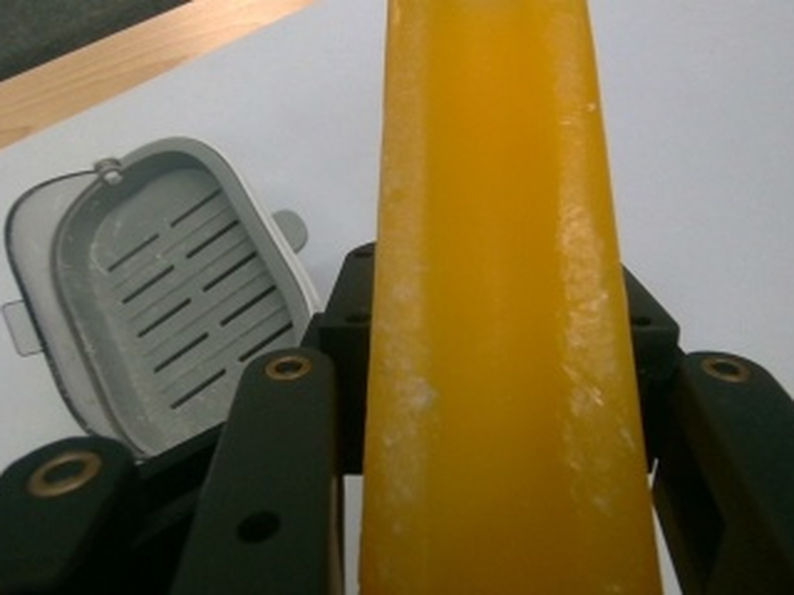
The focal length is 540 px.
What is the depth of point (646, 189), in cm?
26.8
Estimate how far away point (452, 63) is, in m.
0.085
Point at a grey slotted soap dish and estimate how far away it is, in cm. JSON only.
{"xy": [172, 291], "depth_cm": 20.8}
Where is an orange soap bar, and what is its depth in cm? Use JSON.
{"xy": [509, 492], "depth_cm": 6.6}
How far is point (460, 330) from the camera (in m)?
0.073
